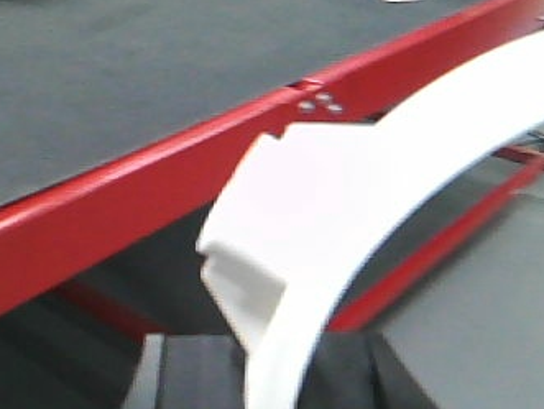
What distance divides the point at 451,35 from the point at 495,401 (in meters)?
0.729

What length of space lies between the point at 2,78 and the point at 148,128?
288 millimetres

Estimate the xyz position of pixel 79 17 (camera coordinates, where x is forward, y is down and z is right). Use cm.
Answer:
(139.3, -32.4, -33.1)

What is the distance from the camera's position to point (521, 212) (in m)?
2.240

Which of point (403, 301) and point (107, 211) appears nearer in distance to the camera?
point (107, 211)

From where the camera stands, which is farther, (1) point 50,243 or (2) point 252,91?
(2) point 252,91

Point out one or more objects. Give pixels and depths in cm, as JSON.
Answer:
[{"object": "curved pipe", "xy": [477, 89], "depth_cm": 11.8}]

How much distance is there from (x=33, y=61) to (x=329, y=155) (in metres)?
1.156

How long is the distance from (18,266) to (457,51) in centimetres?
86.2

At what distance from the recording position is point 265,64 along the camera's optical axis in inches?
45.92

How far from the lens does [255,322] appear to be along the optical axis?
107mm

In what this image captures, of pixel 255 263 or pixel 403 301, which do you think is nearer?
pixel 255 263

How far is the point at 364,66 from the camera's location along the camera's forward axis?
118.4 centimetres

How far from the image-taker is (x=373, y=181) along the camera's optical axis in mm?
106

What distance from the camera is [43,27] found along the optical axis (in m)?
1.338

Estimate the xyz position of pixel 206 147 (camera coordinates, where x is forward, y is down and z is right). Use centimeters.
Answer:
(98.3, -7.0, -7.9)

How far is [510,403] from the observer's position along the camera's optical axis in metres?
1.610

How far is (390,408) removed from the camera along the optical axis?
94mm
